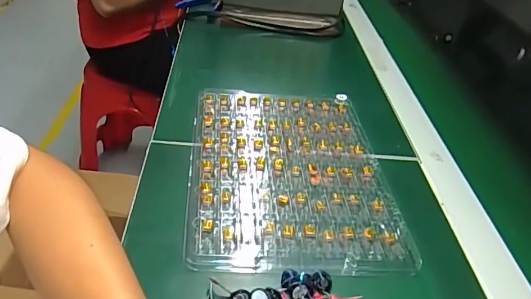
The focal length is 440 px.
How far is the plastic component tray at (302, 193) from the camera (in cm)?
44.8
